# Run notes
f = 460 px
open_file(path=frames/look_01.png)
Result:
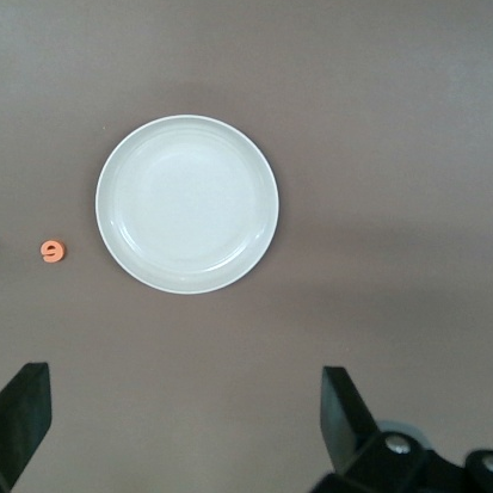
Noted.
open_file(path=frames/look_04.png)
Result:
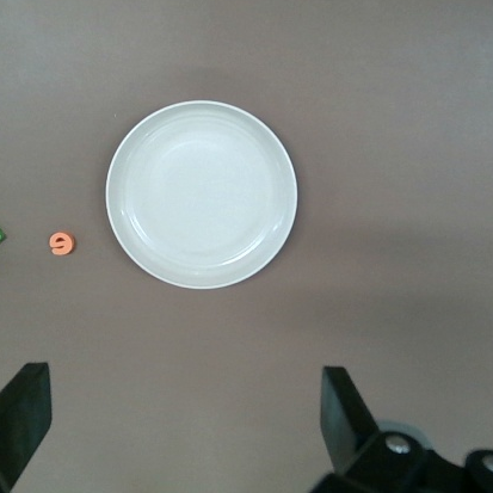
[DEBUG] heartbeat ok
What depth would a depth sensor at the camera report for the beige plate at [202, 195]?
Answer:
50.0 cm
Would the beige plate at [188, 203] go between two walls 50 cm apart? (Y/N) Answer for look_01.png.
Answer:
Y
